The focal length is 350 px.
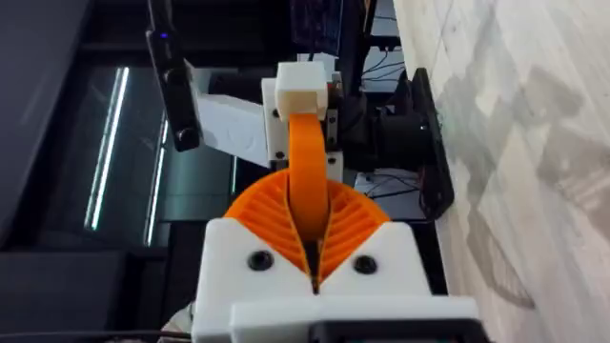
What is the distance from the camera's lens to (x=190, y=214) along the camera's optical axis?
323.6 centimetres

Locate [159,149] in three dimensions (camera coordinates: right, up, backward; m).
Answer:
(-1.340, 0.153, -3.121)

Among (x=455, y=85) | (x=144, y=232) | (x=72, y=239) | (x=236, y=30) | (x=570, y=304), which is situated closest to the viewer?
(x=570, y=304)

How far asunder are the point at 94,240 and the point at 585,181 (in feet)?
10.119

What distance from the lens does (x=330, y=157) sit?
306 mm

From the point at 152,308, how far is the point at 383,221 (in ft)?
8.118

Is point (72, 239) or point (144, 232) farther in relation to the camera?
point (144, 232)

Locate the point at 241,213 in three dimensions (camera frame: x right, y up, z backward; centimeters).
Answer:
(-3.2, -2.3, -16.6)

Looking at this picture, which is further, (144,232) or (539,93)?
(144,232)

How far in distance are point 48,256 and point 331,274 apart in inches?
101.55

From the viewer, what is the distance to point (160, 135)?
10.406 feet

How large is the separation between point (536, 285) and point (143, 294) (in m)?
2.489

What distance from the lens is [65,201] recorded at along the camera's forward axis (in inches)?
102.40

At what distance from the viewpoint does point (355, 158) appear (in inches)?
16.55

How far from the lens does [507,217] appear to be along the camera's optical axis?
27.9 cm

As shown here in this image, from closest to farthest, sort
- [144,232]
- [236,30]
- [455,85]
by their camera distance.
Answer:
[455,85] < [144,232] < [236,30]

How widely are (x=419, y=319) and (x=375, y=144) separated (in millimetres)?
329

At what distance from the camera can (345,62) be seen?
116.7cm

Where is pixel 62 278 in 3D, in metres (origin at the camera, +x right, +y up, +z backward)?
(-1.459, -0.666, -2.057)

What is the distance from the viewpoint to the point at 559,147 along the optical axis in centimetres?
22.0

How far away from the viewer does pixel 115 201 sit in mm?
2876

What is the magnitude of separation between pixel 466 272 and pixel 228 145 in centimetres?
27.2
